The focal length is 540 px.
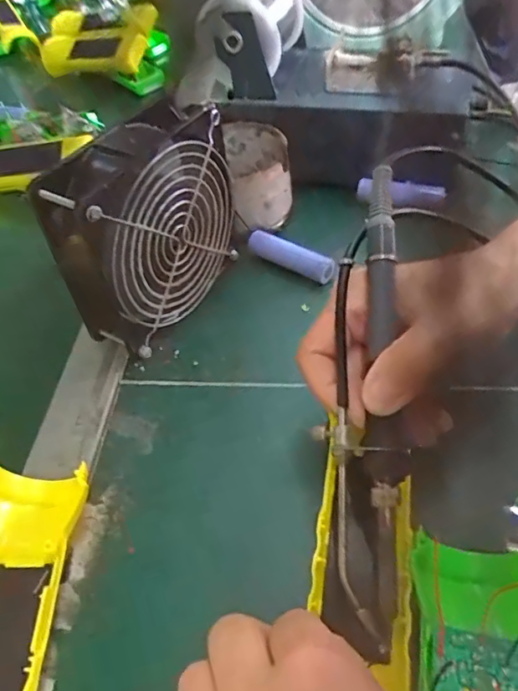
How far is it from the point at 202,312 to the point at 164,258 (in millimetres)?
57

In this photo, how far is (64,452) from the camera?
0.304 metres

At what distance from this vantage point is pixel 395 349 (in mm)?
230

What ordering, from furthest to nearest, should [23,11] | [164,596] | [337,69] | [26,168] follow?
[23,11] → [26,168] → [337,69] → [164,596]

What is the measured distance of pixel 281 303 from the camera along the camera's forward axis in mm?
372

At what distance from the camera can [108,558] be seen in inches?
10.34

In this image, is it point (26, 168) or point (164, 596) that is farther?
point (26, 168)

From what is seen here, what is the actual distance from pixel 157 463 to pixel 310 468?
8.4 cm

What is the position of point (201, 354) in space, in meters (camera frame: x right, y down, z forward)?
(-0.037, 0.006, 0.344)

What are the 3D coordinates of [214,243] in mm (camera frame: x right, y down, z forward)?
(-30, -69, 364)

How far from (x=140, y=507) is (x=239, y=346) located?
12.0cm

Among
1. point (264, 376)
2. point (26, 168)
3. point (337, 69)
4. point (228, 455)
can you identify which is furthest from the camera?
point (26, 168)

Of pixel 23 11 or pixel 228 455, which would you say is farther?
pixel 23 11

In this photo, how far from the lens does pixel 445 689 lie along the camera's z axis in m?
0.195

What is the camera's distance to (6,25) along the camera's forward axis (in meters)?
0.730

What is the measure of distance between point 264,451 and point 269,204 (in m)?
0.194

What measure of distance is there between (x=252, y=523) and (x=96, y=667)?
0.306 ft

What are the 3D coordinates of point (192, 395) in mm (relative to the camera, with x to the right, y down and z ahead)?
(-40, 30, 324)

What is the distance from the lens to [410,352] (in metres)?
0.227

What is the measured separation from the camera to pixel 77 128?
1.746 feet

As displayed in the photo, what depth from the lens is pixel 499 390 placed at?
30.9 cm

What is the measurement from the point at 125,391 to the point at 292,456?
11.2 centimetres

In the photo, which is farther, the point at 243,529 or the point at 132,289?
the point at 132,289
